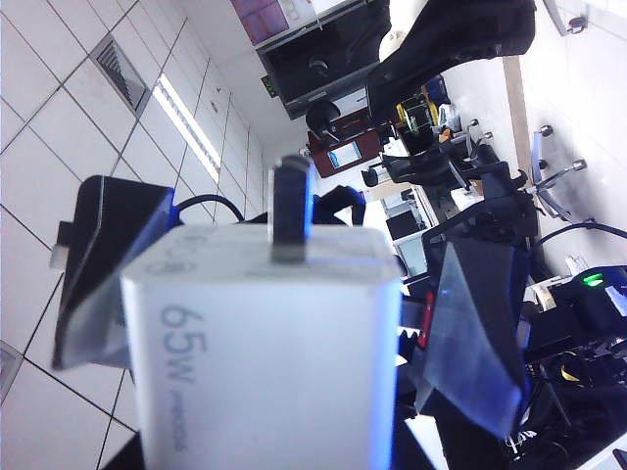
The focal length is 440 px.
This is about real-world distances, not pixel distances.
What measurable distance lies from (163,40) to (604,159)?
4.194 m

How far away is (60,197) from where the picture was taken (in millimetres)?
2594

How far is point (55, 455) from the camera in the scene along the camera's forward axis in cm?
207.9

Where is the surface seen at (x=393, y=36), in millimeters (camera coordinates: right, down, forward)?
(301, -802, 1822)

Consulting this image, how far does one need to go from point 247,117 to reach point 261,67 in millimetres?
704

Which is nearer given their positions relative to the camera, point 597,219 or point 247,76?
point 597,219

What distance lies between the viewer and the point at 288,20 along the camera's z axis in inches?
213.12

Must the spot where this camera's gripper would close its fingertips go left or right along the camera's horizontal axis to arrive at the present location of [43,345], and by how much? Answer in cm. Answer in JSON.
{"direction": "left", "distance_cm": 135.4}

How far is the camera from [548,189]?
8.798 ft

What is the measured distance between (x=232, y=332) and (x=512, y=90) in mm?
3151

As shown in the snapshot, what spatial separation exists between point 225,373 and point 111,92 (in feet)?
12.667

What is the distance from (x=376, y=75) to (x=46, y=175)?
1987mm

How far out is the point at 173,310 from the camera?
0.226 feet

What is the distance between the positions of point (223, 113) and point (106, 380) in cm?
378.6

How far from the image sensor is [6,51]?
2.558 metres

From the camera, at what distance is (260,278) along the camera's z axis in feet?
0.229

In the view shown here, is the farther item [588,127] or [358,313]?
[588,127]

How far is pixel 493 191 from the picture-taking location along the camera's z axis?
8.679ft

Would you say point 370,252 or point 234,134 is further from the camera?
point 234,134

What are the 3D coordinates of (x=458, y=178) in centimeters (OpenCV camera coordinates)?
(90.0, -35.6, 289.7)

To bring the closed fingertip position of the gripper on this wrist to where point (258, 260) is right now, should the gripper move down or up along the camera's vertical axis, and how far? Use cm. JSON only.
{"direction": "up", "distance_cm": 3.2}

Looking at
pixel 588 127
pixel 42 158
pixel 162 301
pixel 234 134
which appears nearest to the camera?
pixel 162 301

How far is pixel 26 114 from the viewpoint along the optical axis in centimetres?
256.3

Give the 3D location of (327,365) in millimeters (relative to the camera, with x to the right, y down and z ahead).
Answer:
(1, 21, 72)

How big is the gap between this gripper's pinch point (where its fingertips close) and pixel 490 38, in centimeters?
182.8

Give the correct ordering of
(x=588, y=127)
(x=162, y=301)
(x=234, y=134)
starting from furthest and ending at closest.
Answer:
(x=234, y=134) → (x=588, y=127) → (x=162, y=301)

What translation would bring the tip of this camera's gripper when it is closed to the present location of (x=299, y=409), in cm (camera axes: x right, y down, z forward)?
(0.6, -0.8, -2.1)
